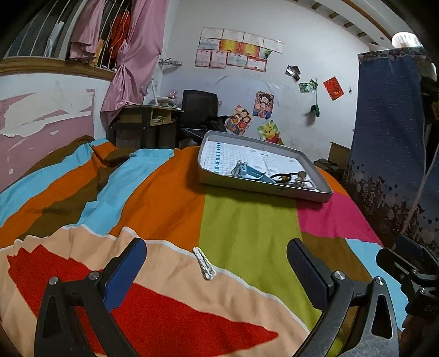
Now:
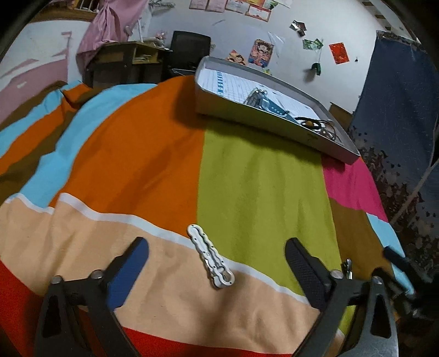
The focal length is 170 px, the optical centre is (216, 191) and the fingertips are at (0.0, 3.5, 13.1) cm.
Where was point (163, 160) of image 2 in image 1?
[180, 213]
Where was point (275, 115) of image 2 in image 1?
[250, 179]
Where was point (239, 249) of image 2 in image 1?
[222, 261]
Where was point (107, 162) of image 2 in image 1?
[148, 213]
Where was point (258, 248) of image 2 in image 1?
[235, 262]
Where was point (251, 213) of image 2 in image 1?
[231, 243]
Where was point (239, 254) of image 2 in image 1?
[221, 264]
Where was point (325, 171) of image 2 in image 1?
[299, 212]
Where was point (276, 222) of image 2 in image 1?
[250, 249]
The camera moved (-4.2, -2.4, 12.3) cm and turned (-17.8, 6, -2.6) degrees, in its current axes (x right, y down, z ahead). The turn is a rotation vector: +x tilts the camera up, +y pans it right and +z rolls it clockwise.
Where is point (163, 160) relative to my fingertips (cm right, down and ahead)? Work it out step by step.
In image 1: (180, 213)
Lens distortion: small
Corrected for the turn = (180, 213) rotated by (17.8, -6, 2.6) degrees = (161, 157)
Disparity in y = 157 - 160 = -3 px, too small to triangulate
Estimated depth ~ 16.6 cm
Right of the camera ~ -5.5 cm
Down from the camera ~ -3.2 cm
Offset = (right, down, depth) - fingertips = (-5.5, -3.2, 16.6) - (0.0, 3.5, 13.1) = (-5.5, -6.7, 3.5) cm
Would closing now pinch that exact spot? no
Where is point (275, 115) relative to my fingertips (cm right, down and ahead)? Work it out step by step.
In image 1: (250, 179)
Lens distortion: too large to triangulate
Estimated depth ~ 19.9 cm
Right of the camera ~ 7.7 cm
Down from the camera ~ -10.1 cm
Offset = (right, down, depth) - fingertips = (7.7, -10.1, 19.9) - (0.0, 3.5, 13.1) = (7.7, -13.6, 6.8) cm
Would closing now pinch that exact spot? no
